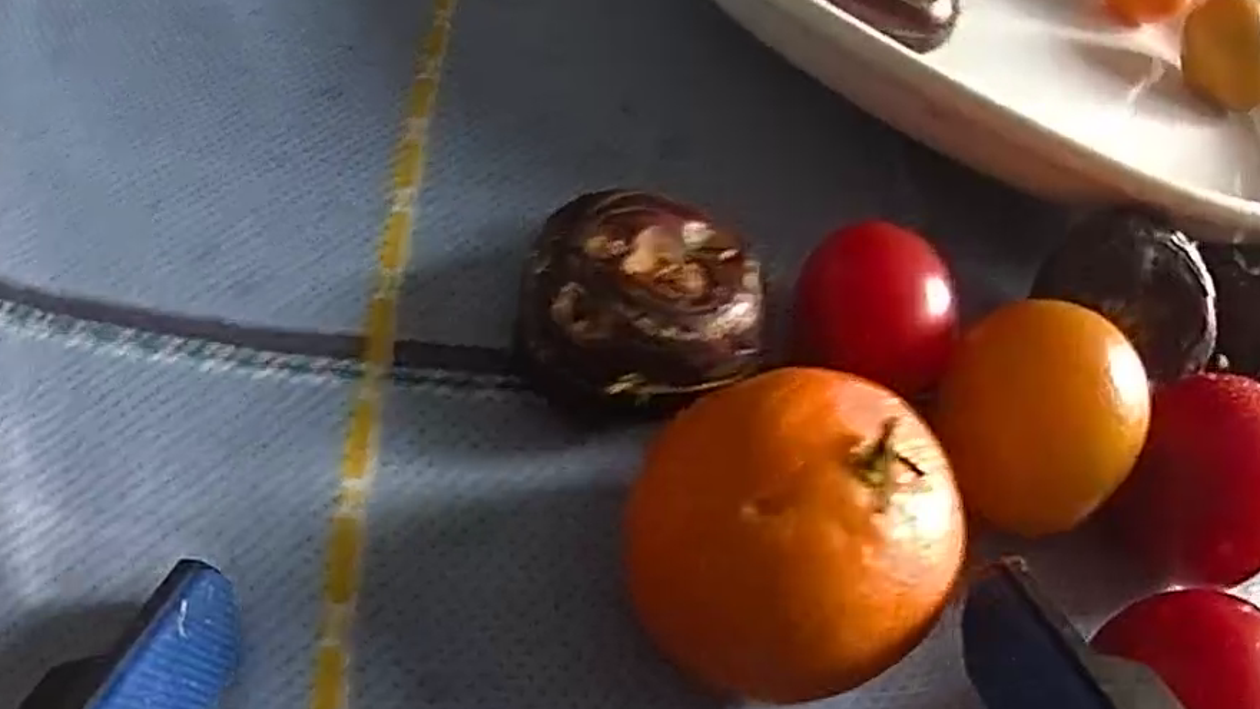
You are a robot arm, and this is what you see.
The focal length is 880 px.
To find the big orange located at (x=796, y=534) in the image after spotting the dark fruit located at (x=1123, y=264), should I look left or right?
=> left
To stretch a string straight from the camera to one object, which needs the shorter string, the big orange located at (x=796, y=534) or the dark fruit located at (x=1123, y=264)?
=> the big orange
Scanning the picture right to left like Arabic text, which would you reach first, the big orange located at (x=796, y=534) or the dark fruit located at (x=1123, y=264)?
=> the dark fruit
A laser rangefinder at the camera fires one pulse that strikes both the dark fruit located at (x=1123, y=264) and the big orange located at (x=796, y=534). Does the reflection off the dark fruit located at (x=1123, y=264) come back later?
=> yes
